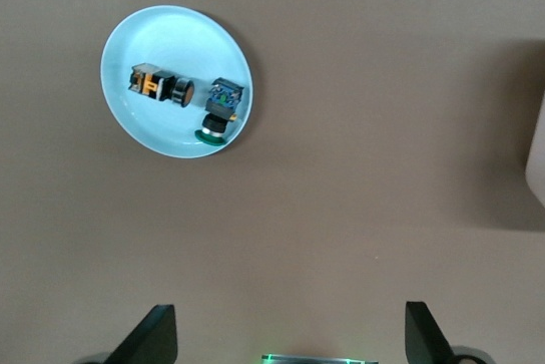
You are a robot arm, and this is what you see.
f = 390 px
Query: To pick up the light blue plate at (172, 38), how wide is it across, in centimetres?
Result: 18.4 centimetres
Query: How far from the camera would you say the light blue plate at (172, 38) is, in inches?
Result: 18.2 inches
